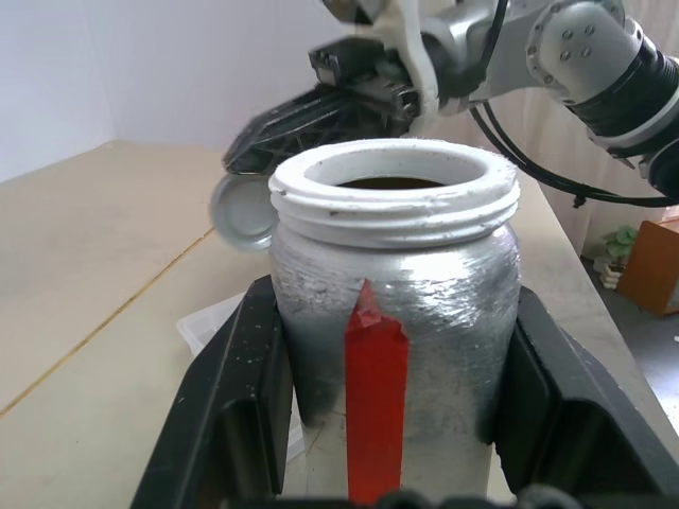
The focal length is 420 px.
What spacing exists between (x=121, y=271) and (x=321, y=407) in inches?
14.52

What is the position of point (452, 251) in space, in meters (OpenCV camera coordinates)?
(0.016, -0.001, 0.060)

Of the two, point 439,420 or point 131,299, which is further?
point 131,299

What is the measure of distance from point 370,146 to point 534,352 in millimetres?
47

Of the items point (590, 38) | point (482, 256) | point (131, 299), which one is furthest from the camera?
point (131, 299)

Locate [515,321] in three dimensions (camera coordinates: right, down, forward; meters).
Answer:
(0.030, 0.011, 0.072)

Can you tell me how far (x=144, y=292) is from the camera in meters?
0.35

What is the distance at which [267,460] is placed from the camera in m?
0.07

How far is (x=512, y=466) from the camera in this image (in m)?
0.07

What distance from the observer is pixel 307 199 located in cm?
6.1

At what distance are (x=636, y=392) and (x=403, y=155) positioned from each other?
0.25 meters

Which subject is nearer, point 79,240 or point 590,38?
point 590,38

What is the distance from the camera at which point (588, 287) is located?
339 millimetres

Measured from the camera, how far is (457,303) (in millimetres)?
61

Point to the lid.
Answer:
(242, 210)

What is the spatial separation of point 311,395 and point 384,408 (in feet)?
0.05

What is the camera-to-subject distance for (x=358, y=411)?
0.212ft

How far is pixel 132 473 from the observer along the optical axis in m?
0.21
